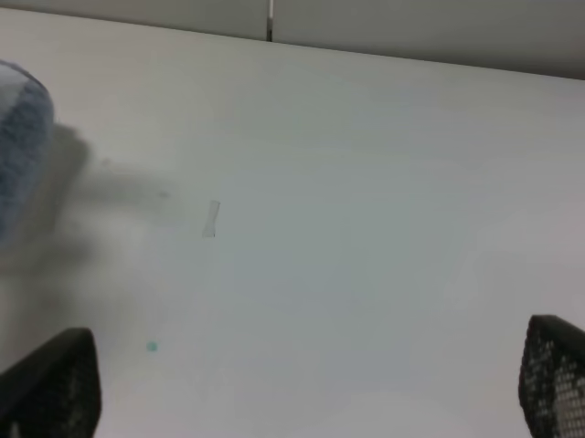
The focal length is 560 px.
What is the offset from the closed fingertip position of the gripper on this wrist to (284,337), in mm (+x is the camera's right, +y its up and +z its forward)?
(-9, -58, 292)

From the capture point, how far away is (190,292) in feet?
1.413

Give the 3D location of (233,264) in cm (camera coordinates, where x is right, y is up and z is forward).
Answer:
(-4.9, -3.6, 45.0)

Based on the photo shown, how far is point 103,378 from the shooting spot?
383mm

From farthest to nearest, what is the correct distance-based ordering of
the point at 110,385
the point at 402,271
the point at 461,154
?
the point at 461,154 → the point at 402,271 → the point at 110,385

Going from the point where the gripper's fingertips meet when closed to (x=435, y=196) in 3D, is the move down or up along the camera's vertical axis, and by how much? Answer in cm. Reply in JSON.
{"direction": "up", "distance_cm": 5.1}

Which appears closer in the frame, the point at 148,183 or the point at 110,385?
the point at 110,385

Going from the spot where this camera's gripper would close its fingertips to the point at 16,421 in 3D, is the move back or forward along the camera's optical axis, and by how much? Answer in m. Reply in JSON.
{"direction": "back", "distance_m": 0.027}

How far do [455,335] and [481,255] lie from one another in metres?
0.084

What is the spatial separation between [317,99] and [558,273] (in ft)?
0.952

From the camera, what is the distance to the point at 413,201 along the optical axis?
51.0 cm

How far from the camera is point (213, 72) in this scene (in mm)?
611

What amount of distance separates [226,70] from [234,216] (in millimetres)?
213

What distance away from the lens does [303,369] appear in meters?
0.398

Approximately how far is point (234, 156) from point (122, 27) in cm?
24.8

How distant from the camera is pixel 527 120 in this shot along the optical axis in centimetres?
59.7

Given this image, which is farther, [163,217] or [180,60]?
[180,60]

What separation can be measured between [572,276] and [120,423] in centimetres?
37.0

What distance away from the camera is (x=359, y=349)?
0.411 meters

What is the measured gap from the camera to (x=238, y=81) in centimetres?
60.5

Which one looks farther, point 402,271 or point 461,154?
point 461,154

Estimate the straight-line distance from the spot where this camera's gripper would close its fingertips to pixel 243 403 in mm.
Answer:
278

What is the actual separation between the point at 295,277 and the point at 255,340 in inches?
2.51

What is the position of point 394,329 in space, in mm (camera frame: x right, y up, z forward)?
(76, -84, 423)

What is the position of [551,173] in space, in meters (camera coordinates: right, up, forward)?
(0.250, 0.044, 0.547)

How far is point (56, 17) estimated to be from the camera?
0.653 m

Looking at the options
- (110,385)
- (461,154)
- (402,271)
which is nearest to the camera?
(110,385)
